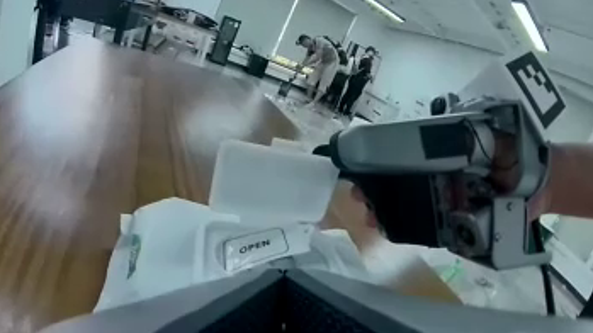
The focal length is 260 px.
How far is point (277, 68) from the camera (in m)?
5.823
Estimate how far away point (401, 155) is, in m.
0.133
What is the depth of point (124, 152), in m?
0.288
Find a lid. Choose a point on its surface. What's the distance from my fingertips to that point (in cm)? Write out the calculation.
Where the fingertips would meet: at (291, 255), depth ≈ 11.0 cm
Lid: at (260, 182), depth ≈ 15.0 cm
Ahead = object depth - fingertip depth = 15.0 - 11.0 = 4.0 cm
Right of the fingertips ≈ -1.6 cm
Down from the fingertips ≈ -2.7 cm
Straight-line distance = √(ahead² + right² + down²) = √(4.0² + (-1.6)² + (-2.7)²) = 5.1 cm
